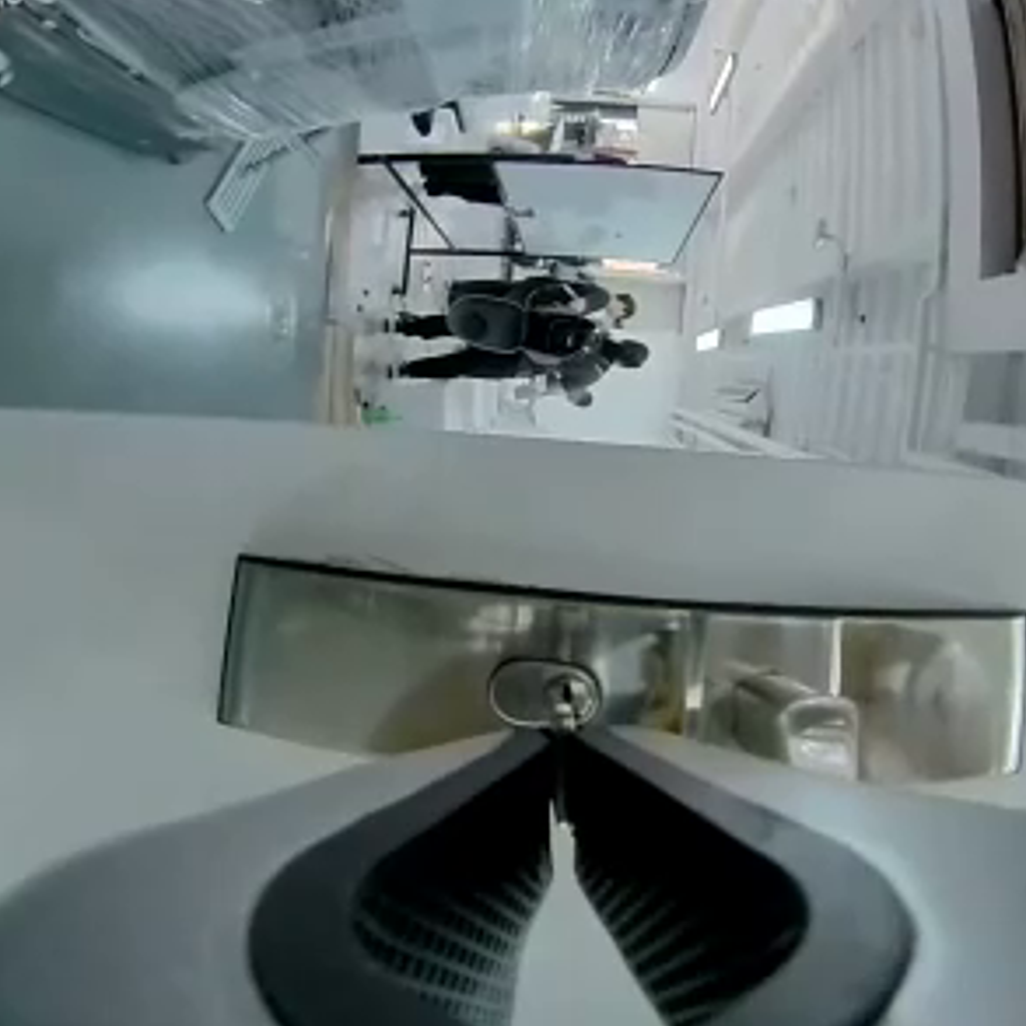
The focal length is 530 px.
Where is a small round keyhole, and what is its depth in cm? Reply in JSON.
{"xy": [544, 698], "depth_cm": 16.0}
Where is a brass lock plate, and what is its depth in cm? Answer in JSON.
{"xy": [618, 667], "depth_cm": 16.3}
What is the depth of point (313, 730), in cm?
16.5
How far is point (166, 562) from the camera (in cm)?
18.4
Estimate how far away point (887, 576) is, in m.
0.176
